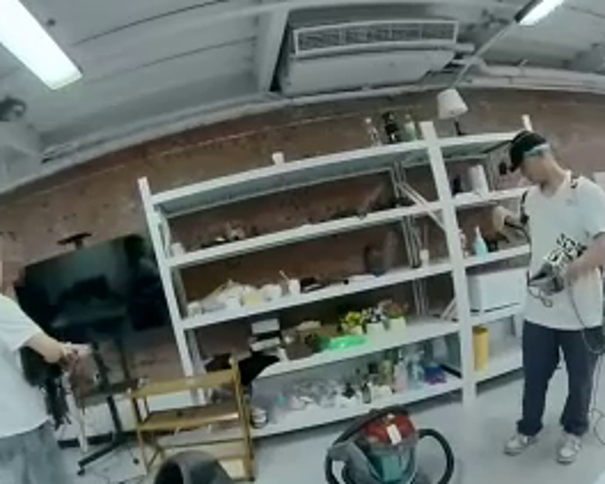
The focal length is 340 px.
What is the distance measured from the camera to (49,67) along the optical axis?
4.622 ft

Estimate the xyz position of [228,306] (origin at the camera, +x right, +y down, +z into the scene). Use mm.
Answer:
(-497, 433, 2316)

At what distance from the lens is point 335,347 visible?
8.109 feet

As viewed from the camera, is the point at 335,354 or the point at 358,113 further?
the point at 358,113

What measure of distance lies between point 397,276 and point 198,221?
1596 mm

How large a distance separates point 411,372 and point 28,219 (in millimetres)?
3505

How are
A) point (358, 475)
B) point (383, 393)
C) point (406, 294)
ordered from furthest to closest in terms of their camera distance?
point (406, 294)
point (383, 393)
point (358, 475)

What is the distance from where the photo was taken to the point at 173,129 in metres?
2.79

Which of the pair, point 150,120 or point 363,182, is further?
point 363,182

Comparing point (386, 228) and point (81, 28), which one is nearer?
point (81, 28)

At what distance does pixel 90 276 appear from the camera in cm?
219.6

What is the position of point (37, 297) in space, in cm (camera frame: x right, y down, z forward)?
(-196.8, 34.4, 208.7)

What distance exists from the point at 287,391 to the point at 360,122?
240.6 cm

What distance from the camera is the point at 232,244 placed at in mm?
2214

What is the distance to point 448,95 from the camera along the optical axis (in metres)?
2.69

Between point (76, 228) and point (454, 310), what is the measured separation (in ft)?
10.37

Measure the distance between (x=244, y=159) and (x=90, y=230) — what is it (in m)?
1.45

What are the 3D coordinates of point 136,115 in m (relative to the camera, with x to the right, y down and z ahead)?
(-1.383, -1.180, 2.835)

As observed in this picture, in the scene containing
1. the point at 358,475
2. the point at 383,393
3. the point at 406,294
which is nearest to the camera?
the point at 358,475

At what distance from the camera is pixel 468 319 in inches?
101.33

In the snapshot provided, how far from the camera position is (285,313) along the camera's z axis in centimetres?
288.5

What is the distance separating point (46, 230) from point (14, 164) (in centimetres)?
72.1

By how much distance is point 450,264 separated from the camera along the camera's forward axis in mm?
2579
